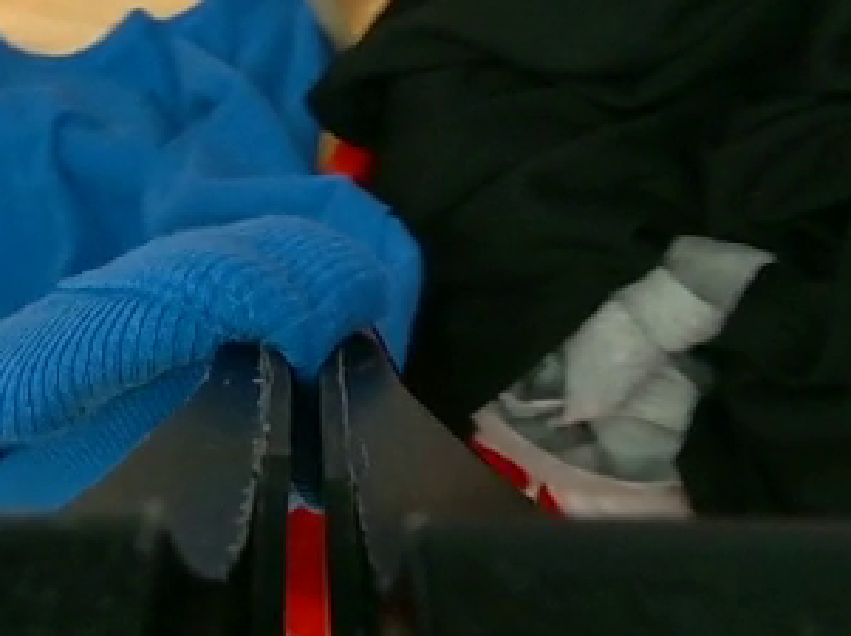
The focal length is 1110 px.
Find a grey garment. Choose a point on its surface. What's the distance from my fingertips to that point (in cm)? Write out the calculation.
Where the fingertips would meet: at (306, 326), depth ≈ 14.9 cm
Grey garment: at (606, 402), depth ≈ 35.3 cm
Ahead = object depth − fingertip depth = 35.3 − 14.9 = 20.4 cm
Right of the fingertips ≈ 9.3 cm
Down from the fingertips ≈ 5.1 cm
Total distance = √(ahead² + right² + down²) = √(20.4² + 9.3² + 5.1²) = 23.0 cm
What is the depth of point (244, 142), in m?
0.435
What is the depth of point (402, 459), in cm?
9.0
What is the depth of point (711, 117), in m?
0.345
